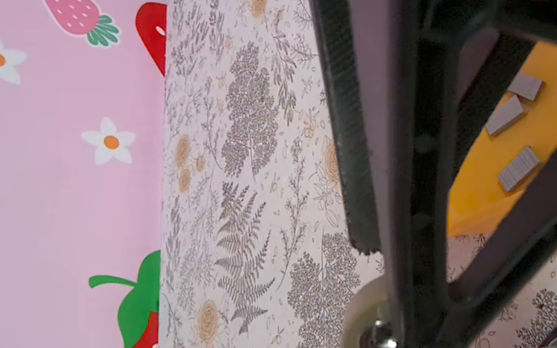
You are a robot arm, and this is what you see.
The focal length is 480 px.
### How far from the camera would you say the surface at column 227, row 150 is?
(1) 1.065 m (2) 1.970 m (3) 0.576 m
3

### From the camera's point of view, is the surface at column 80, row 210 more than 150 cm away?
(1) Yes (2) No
2

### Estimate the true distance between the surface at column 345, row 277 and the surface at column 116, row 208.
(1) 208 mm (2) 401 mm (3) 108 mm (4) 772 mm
2

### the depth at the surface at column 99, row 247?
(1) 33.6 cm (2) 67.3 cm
2

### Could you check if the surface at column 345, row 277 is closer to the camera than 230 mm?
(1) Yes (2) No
2

